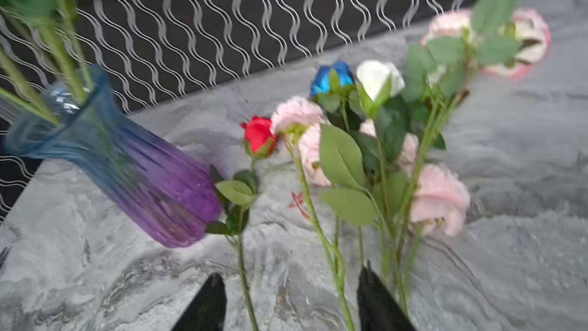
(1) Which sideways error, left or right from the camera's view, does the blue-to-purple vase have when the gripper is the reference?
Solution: left
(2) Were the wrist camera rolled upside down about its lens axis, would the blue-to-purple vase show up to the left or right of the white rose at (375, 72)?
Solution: right
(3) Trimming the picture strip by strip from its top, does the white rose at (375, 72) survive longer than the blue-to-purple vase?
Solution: no
